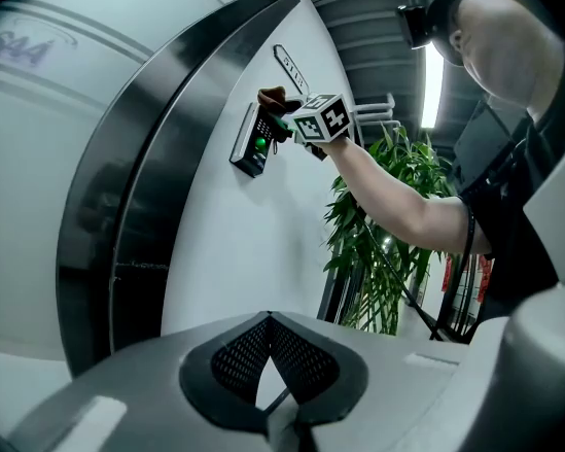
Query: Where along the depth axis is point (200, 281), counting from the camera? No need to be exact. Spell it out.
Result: Twenty-eight centimetres.
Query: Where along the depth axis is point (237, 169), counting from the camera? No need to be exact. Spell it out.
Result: Thirty-four centimetres.
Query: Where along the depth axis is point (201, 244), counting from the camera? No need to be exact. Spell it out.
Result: Twenty-eight centimetres.
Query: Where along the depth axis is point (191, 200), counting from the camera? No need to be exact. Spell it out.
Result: Twenty-six centimetres.
